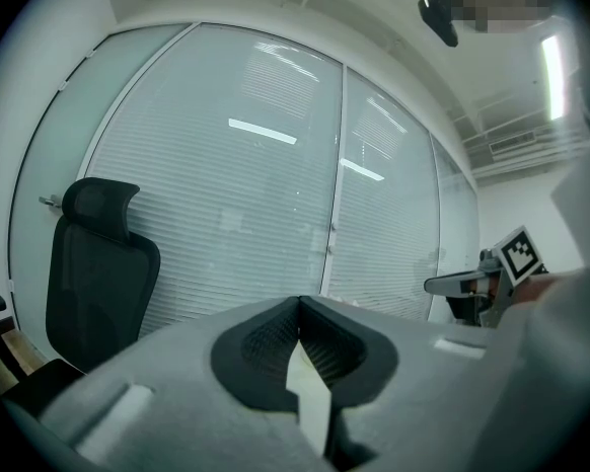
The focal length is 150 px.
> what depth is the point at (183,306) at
Roughly 17.8 inches
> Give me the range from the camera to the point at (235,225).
Roughly 20.2 inches
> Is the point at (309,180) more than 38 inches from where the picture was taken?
No
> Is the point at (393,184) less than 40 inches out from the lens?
Yes
